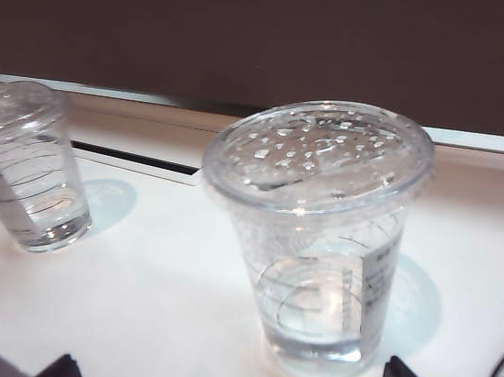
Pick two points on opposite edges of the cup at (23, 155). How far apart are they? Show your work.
Physical size ≈ 13.4 cm
Opposite edges: (9, 83), (42, 252)
Size in pixels = √((42 − 9)² + (252 − 83)²) = 172 px
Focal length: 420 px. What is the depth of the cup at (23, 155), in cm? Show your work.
Distance = focal length × physical size ÷ size in pixels = 420 × 13.4 ÷ 172 = 32.7 cm
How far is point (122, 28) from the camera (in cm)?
52.7
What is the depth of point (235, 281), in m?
0.288
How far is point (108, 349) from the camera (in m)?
0.252
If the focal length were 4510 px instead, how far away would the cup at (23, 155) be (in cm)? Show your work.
Distance = focal length × physical size ÷ size in pixels = 4510 × 13.4 ÷ 172 = 351.4 cm
